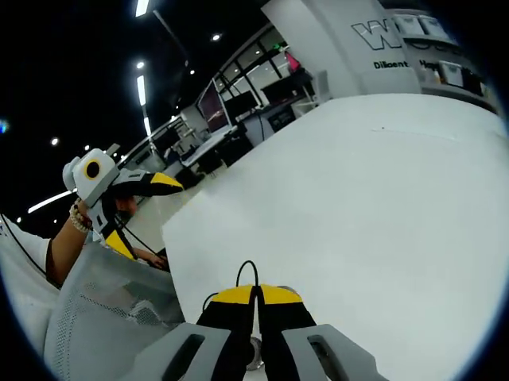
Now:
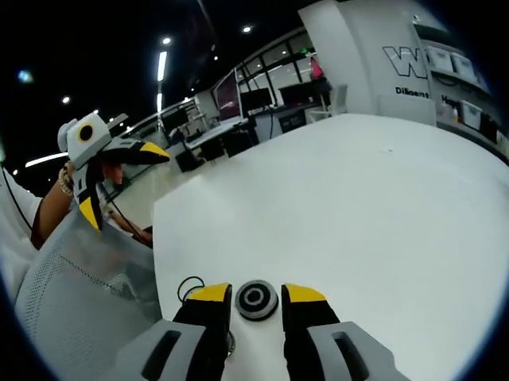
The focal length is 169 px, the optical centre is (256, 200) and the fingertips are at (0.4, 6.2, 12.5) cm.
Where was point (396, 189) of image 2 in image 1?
[395, 166]
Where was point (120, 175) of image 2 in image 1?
[134, 206]
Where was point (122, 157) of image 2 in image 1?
[134, 189]
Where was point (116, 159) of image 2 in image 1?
[128, 192]
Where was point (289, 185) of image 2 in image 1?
[291, 184]
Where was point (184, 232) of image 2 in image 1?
[198, 249]
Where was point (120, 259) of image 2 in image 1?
[139, 288]
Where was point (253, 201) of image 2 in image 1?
[259, 206]
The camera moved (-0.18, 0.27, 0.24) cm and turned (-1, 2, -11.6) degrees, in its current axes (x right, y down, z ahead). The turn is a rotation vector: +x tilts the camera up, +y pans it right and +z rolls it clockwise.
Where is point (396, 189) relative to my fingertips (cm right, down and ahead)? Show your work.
Same point in image 1: (395, 166)
Lens distortion: too large to triangulate
Depth ≈ 20.7 cm
Right of the camera ≈ 23.0 cm
Down from the camera ≈ -1.9 cm
Offset = (right, down, depth) − fingertips = (23.0, -1.9, 20.7) − (0.4, 6.2, 12.5) = (22.6, -8.1, 8.2) cm
Between the fingers? no
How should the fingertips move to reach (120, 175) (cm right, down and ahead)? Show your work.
Same point in image 1: (134, 206)
Lens distortion: too large to triangulate
Depth ≈ 20.2 cm
Right of the camera ≈ -21.8 cm
Down from the camera ≈ -4.1 cm
Offset = (right, down, depth) − fingertips = (-21.8, -4.1, 20.2) − (0.4, 6.2, 12.5) = (-22.2, -10.3, 7.7) cm
Between the fingers? no
